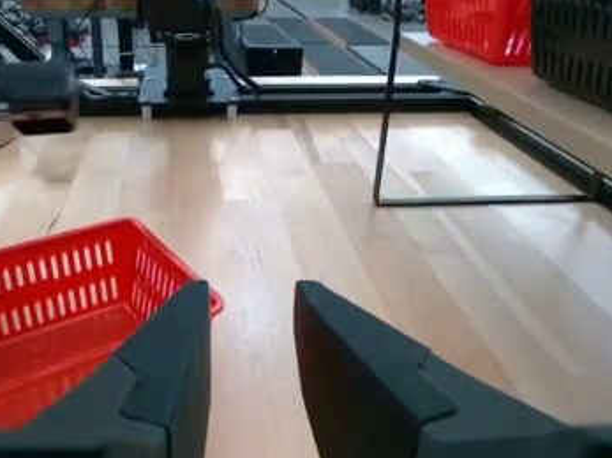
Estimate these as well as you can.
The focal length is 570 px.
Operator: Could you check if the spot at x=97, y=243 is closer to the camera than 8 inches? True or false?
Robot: False.
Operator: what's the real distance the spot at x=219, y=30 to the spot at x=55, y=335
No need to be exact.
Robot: 20 inches.
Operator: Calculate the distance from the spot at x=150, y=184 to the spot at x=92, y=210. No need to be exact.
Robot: 3 inches.
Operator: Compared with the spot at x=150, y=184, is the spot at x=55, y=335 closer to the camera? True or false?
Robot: True.
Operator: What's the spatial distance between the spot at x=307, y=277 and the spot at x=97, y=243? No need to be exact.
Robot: 6 inches.
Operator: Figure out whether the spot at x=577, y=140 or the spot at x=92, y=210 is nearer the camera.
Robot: The spot at x=577, y=140.
